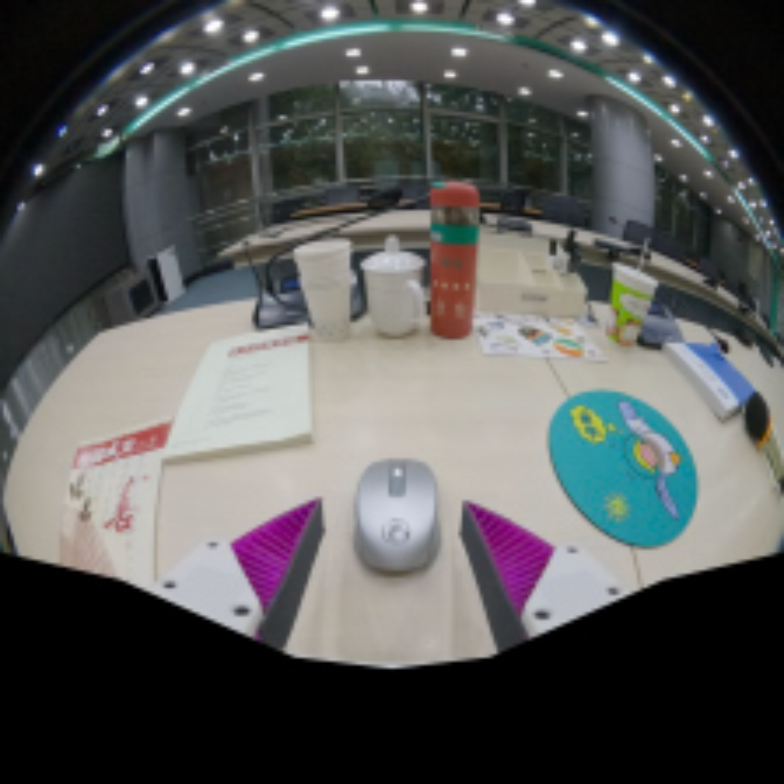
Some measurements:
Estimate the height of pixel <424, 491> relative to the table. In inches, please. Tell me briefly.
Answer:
Its height is 1.1 inches.
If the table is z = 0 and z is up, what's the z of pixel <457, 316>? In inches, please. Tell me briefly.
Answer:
Its height is 1.4 inches.
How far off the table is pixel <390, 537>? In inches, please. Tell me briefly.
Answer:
Its height is 1.1 inches.
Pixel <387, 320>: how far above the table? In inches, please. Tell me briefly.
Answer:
Its height is 1.3 inches.
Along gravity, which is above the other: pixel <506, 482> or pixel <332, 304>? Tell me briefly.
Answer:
It's pixel <332, 304>.
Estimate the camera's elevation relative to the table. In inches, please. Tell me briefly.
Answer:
The camera is at 8.6 inches.
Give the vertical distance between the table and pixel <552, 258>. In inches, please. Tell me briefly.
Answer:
It's 3.7 inches up.
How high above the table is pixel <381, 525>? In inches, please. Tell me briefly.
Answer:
Its height is 1.2 inches.
